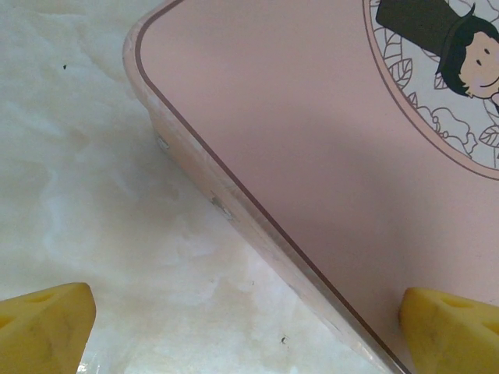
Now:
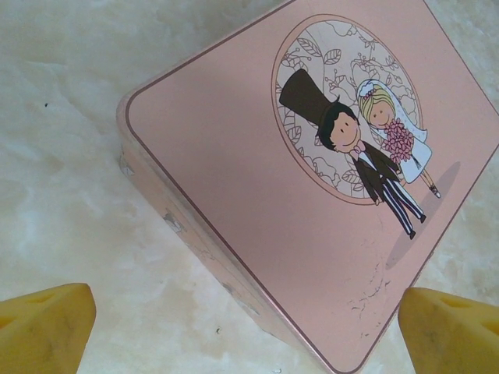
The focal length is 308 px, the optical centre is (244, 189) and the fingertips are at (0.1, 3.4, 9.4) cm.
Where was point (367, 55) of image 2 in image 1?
out of view
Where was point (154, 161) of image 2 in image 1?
[182, 125]
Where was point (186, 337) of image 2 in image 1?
[245, 348]
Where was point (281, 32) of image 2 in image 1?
out of view
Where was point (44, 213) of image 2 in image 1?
[71, 199]
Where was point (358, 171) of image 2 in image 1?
out of view
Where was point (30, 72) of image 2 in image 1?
[44, 26]
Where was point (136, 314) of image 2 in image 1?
[183, 319]
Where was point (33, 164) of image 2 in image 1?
[56, 141]
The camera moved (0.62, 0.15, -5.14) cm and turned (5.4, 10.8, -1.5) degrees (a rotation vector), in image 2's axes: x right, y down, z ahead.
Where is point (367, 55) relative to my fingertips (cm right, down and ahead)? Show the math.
Match in image 1: out of view, so can't triangulate
Depth by eye ≈ 19.7 cm
Right of the camera ≈ 8.0 cm
Down from the camera ≈ -8.7 cm
From the fingertips = (right, down, depth) − fingertips = (8.0, -8.7, 19.7) − (0.1, 3.4, 9.4) = (7.9, -12.1, 10.3) cm
Is that point where the fingertips would close? no
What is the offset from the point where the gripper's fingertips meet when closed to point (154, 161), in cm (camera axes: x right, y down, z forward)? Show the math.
Match in image 1: (182, 125)
Lens distortion: small
Corrected for the turn = (182, 125) rotated by (-5.4, -10.8, 1.5) degrees = (121, 150)
Disparity in x = 121 − 154 = -33 px
Pixels from centre = 121 − 244 = -123 px
Depth = (focal length × move right − pixels from centre × move ahead) / disparity = (308 × 0.62 − (-123) × (-5.14)) / (-33) = (190.96 − 632.22) / (-33) = -441.26 / (-33) = 13.4 cm
Right of the camera = (x − centre x) × depth / focal length = (154 − 244) × 13.4 / 308 = -3.9 cm
Down from the camera = (y − centre y) × depth / focal length = (161 − 189) × 13.4 / 308 = -1.2 cm
From the fingertips = (right, down, depth) − fingertips = (-3.9, -1.2, 13.4) − (0.1, 3.4, 9.4) = (-4.0, -4.6, 4.0) cm
Is that point where the fingertips would close? no
